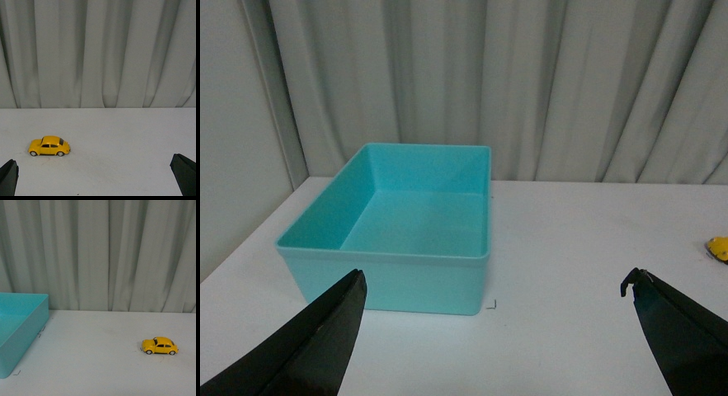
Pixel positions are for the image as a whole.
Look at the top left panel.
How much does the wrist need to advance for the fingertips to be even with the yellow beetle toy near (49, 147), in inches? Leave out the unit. 11.2
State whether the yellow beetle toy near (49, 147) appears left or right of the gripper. left
